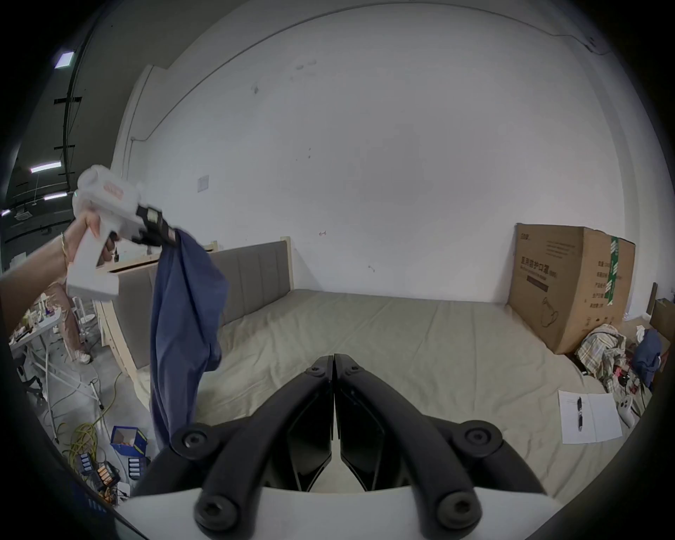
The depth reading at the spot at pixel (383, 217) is 116 centimetres.
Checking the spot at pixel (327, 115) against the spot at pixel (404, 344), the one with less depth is the spot at pixel (404, 344).
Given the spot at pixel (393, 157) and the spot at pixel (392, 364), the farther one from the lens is the spot at pixel (393, 157).
